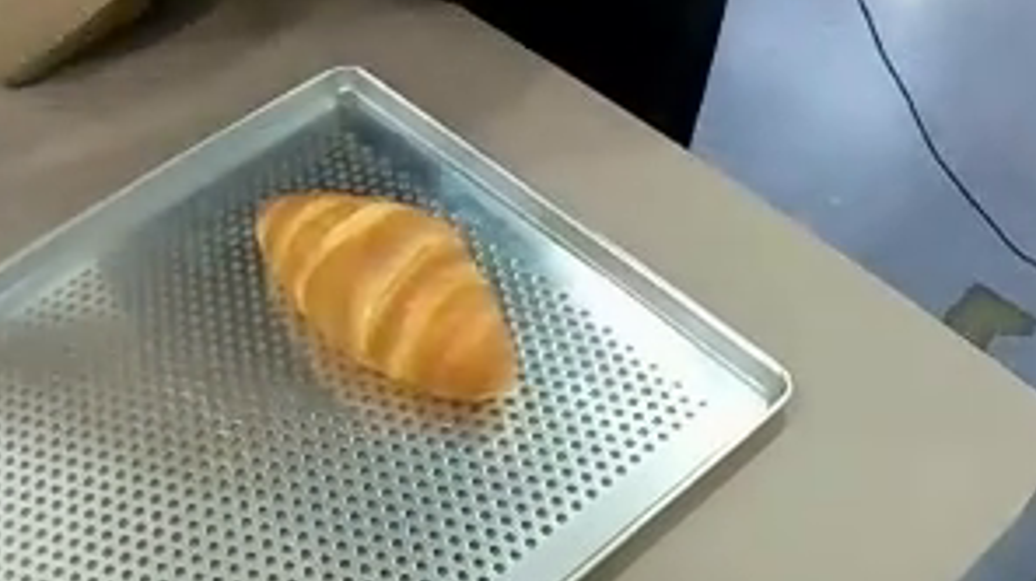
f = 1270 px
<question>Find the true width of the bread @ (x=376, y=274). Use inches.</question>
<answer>2.6</answer>
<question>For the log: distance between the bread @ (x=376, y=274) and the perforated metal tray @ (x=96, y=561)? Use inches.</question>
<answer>6.3</answer>
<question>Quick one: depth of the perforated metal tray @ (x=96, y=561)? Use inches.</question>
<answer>18.3</answer>
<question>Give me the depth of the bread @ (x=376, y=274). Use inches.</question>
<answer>19.5</answer>
